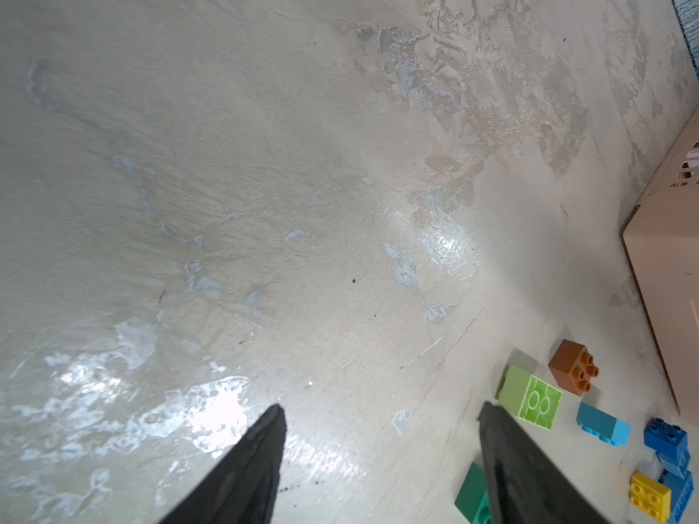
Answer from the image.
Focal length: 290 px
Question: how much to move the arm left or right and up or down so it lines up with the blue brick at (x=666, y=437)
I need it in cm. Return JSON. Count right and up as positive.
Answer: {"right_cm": 33.0, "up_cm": -25.2}

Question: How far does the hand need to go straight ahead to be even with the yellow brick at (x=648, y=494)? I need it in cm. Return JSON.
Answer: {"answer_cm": 12.3}

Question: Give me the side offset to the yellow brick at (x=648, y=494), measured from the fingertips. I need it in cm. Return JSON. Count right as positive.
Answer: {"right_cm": 30.1}

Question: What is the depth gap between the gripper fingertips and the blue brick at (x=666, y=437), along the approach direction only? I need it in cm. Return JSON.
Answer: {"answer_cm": 15.6}

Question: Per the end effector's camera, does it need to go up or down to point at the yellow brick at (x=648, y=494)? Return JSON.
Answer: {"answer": "down"}

